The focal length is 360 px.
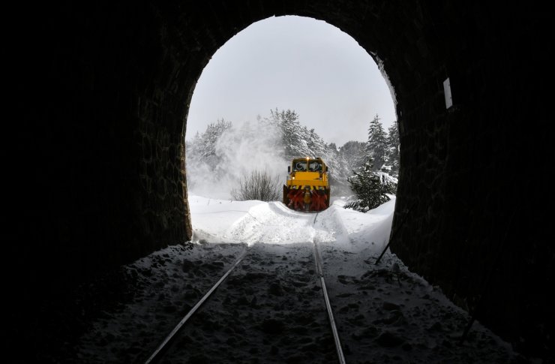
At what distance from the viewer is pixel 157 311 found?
169 inches

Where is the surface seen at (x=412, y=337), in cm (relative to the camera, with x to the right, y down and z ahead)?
(138, 159, 372)

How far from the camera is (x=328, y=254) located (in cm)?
778

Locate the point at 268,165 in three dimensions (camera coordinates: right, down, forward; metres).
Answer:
(-1.21, -2.32, 51.12)

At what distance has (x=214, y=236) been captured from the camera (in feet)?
30.9

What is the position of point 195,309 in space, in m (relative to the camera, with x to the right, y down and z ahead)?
(-0.95, 1.47, 4.19)

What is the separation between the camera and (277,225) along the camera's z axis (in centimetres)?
1316

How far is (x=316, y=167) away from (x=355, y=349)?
18181 millimetres

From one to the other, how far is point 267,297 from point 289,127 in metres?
49.8

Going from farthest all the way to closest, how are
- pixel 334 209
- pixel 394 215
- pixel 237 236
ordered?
pixel 334 209 > pixel 237 236 > pixel 394 215

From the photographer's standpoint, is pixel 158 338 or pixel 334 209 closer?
pixel 158 338

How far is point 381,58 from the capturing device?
725cm

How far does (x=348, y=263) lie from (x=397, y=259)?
3.24 feet

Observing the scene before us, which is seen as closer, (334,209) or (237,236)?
(237,236)

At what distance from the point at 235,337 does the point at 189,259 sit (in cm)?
334

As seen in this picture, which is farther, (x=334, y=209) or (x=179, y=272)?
(x=334, y=209)

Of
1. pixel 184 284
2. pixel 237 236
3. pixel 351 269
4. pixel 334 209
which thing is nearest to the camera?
pixel 184 284

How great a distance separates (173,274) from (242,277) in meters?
1.10

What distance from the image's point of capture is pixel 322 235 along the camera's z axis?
35.3ft

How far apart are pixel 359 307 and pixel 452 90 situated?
118 inches

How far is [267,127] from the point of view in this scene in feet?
178

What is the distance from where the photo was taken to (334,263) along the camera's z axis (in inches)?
274

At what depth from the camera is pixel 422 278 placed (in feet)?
18.4
